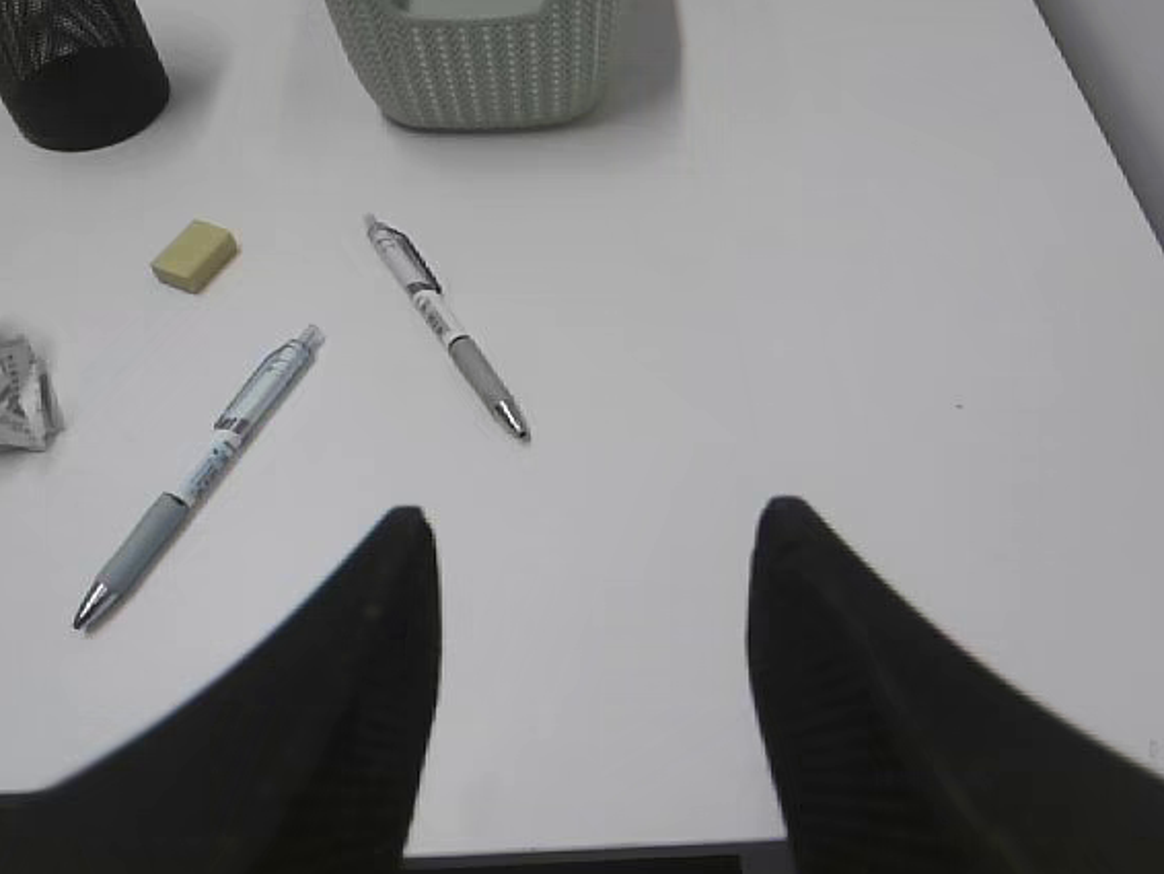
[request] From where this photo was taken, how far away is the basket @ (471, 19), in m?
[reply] 0.451 meters
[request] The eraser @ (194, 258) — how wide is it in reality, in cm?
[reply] 3.4 centimeters
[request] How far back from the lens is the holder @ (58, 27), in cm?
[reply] 46.6 centimeters
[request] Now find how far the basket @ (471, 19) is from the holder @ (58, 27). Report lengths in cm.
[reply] 19.1 centimeters
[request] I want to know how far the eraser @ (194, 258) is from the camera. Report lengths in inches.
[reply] 17.7 inches
